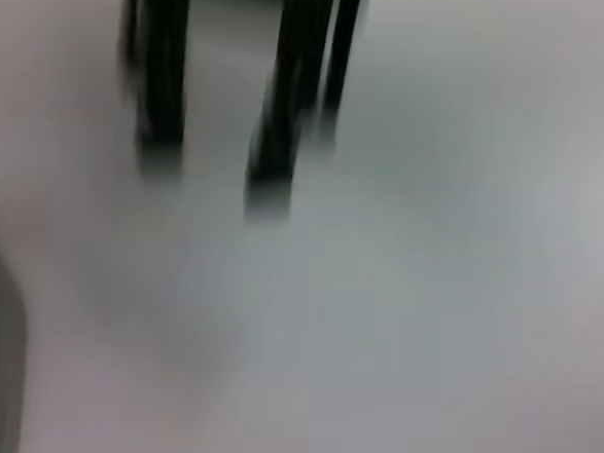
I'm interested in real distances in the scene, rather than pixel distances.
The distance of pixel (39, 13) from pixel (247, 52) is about 11.0 cm.
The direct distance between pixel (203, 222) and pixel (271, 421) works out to 9.9 cm.
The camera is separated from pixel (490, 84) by 34.7 cm.
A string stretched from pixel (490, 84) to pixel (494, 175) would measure 5.4 cm.
